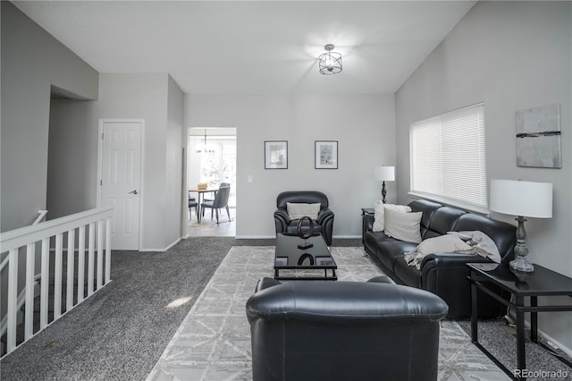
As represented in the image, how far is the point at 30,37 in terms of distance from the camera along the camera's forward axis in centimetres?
286

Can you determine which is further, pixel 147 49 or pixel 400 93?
pixel 400 93

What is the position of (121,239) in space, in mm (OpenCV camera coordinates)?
(-2732, 811, 4180)

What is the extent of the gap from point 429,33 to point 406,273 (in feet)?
9.81

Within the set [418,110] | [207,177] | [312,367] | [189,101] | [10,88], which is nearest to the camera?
[312,367]

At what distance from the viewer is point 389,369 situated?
909mm

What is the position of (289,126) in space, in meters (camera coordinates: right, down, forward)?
(0.06, -1.27, 4.99)

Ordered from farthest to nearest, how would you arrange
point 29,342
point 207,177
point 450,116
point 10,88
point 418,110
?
1. point 207,177
2. point 418,110
3. point 450,116
4. point 10,88
5. point 29,342

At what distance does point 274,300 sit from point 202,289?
220 cm

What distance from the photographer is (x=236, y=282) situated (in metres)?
2.91

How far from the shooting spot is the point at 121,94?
4.14m

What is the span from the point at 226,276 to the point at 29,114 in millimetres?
2860

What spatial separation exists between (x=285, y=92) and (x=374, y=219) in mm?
2959

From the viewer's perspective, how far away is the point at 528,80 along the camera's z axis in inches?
83.6

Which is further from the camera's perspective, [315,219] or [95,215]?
[315,219]

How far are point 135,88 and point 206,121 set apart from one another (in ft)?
4.13

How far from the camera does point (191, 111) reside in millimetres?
4957

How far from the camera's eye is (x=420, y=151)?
4.19 m

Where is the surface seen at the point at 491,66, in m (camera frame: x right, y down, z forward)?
(2.07, -1.25, 2.54)

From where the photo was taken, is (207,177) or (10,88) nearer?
(10,88)

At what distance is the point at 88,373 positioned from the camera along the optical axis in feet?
5.13

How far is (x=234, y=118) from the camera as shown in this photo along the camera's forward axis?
4.97 m

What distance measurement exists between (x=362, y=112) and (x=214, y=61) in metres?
2.91
